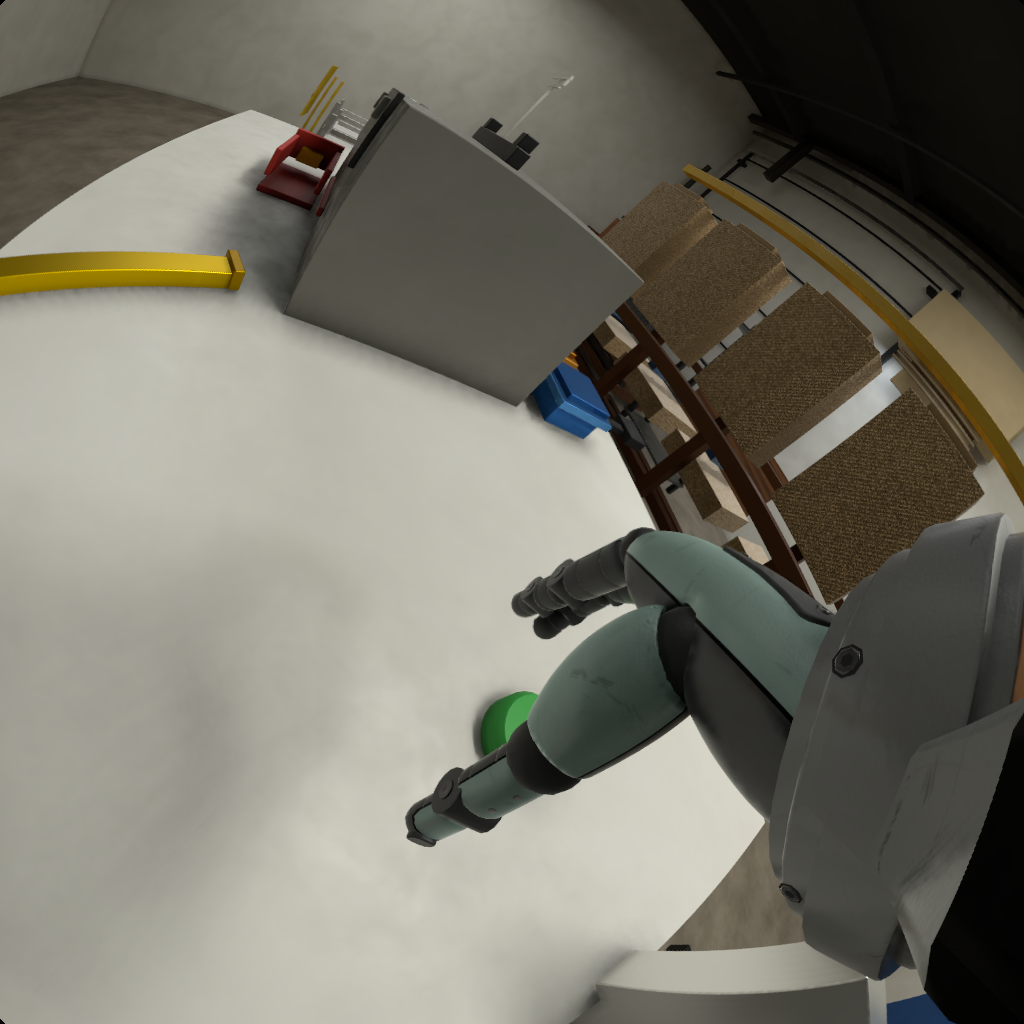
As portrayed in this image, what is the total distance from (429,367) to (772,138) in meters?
6.53

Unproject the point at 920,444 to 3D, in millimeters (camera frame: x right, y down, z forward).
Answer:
(1075, -178, 775)

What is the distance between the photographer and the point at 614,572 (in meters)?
0.12

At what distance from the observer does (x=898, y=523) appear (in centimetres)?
80.7

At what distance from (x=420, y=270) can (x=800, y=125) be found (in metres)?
6.20

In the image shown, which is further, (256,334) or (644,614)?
(256,334)

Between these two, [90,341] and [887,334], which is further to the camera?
[887,334]

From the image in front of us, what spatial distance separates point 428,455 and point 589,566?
0.863 ft

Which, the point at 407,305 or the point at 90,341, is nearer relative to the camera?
the point at 90,341

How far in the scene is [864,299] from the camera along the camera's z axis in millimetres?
949

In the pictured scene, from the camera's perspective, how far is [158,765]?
123 millimetres

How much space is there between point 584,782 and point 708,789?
0.20 meters

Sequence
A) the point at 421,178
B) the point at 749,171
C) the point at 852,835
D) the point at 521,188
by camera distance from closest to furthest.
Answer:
the point at 852,835, the point at 421,178, the point at 521,188, the point at 749,171

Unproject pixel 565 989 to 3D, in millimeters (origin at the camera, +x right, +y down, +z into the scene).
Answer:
(34, 304, 153)

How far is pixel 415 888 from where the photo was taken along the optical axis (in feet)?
0.53

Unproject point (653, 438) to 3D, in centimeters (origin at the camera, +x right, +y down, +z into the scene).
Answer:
(103.5, -53.7, 303.3)

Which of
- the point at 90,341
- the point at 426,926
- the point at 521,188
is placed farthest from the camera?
the point at 521,188

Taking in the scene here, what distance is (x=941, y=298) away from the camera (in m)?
2.09

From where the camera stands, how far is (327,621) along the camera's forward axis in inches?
8.94

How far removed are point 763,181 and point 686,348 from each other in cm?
506.3

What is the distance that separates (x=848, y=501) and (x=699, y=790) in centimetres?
97.0

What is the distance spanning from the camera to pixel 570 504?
486mm

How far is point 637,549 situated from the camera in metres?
0.11
